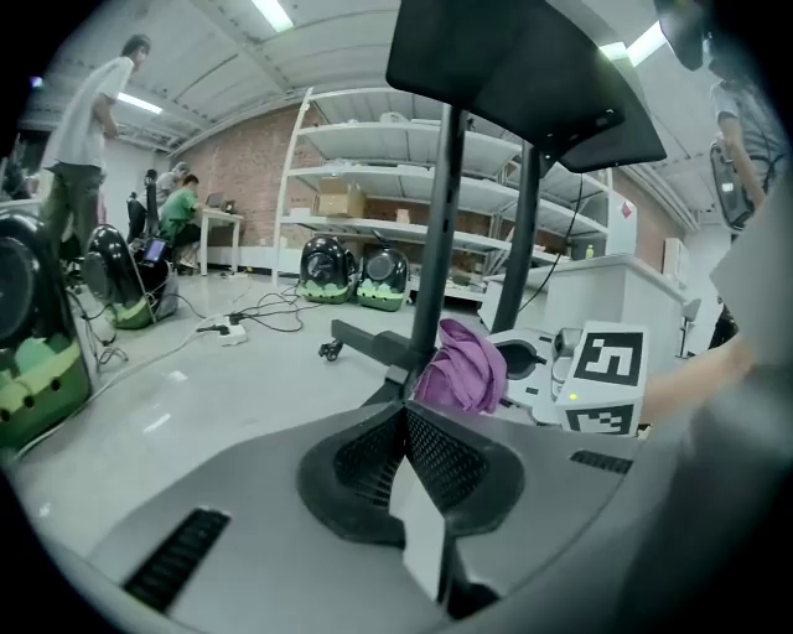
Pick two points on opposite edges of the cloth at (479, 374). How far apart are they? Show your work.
Physical size ≈ 8.1 cm
Edges: (432, 358), (506, 384)
Size in pixels = √((506 − 432)² + (384 − 358)²) = 78 px
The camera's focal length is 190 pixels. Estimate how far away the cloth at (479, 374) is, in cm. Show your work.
Distance = focal length × physical size ÷ size in pixels = 190 × 8.1 ÷ 78 = 19.7 cm
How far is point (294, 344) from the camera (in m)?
0.581
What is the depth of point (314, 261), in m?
1.017
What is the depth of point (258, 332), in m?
0.608
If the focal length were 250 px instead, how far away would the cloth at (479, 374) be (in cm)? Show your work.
Distance = focal length × physical size ÷ size in pixels = 250 × 8.1 ÷ 78 = 26.0 cm
